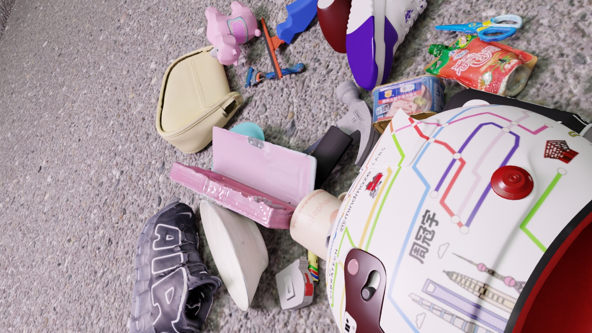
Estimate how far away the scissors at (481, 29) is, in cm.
59.8
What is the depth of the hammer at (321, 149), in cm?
69.0
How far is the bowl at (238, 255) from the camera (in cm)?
64.5
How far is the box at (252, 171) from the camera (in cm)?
64.3
